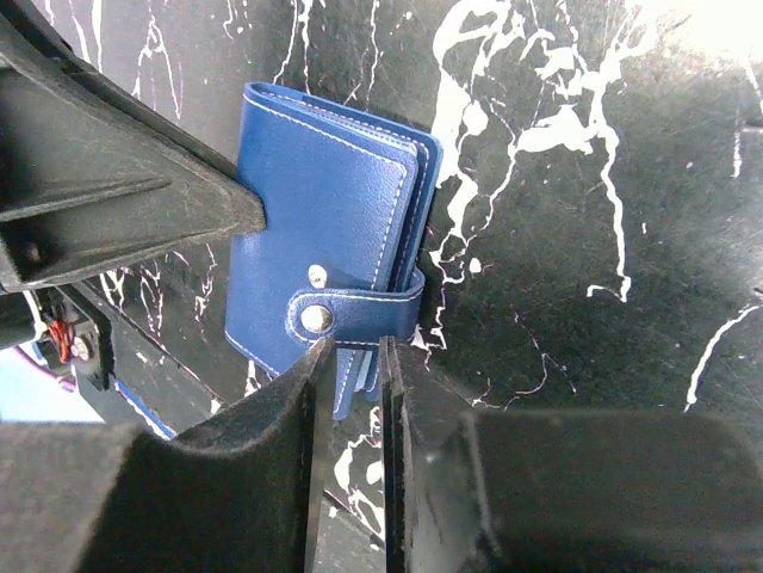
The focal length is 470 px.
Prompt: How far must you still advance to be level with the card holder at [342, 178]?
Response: 3.6cm

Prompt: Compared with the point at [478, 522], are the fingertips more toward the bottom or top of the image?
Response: top

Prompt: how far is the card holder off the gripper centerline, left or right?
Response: 0.3cm left

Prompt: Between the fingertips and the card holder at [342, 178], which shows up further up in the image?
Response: the card holder at [342, 178]

